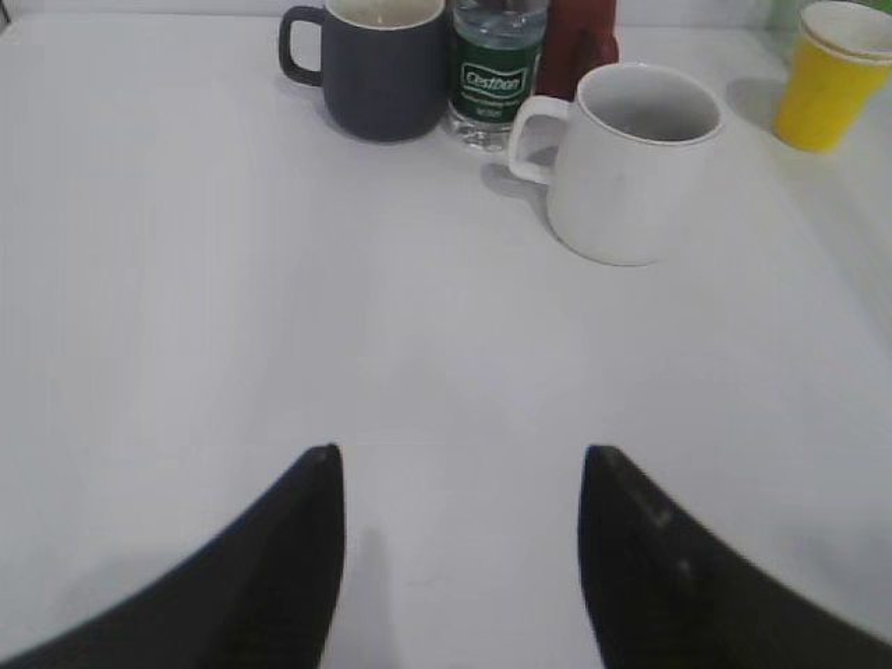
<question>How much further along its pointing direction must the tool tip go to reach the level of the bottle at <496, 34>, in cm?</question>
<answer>35.3 centimeters</answer>
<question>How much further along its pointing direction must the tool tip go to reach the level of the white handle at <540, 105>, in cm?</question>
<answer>31.1 centimeters</answer>
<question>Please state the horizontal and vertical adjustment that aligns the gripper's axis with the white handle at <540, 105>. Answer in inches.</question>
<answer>Right: 1.9 inches; up: 1.6 inches</answer>
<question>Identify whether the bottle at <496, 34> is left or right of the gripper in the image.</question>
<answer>Right</answer>
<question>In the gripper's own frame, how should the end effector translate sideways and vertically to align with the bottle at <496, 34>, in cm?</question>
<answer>Right: 2.6 centimeters; up: 7.9 centimeters</answer>
